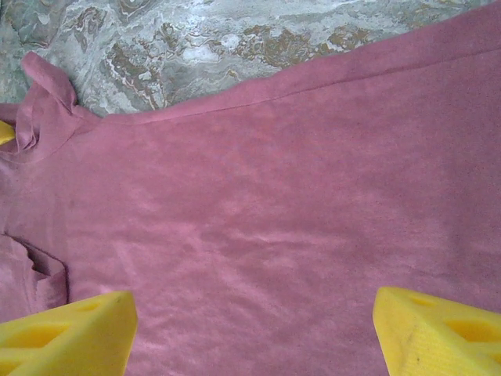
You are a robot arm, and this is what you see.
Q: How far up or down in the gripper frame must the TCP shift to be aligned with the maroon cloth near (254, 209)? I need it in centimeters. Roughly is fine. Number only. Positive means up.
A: -3
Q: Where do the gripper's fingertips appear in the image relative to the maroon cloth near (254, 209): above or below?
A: below
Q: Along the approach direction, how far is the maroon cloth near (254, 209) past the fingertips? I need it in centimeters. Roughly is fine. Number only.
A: 12
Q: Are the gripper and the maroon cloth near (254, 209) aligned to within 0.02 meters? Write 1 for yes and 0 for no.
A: 0
